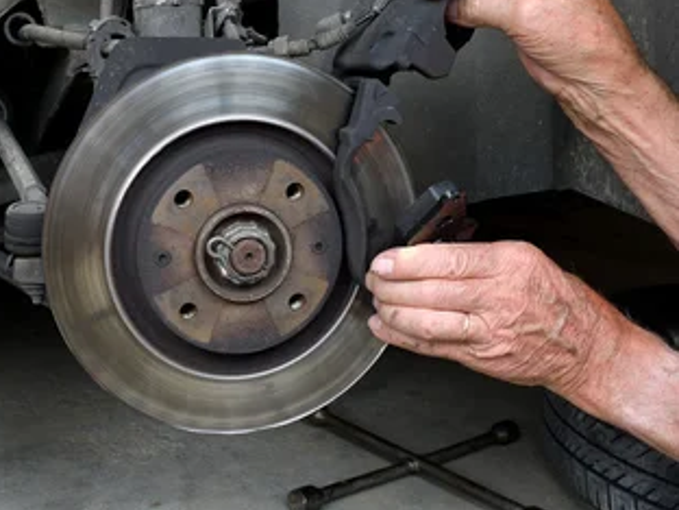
Input: Estimate how far from the lens the brake disc near (214, 245) is.
[A] 0.64 m
[B] 1.23 m
Output: [B] 1.23 m
Input: Is the caliper bracket near (373, 105) less than 0.7 m out from the lens?
[A] No
[B] Yes
Output: [A] No
Input: Please tell me the depth of the point at (307, 243) as seen from the camera.
[A] 0.81 m
[B] 1.91 m
[C] 1.24 m
[D] 0.52 m
Output: [C] 1.24 m
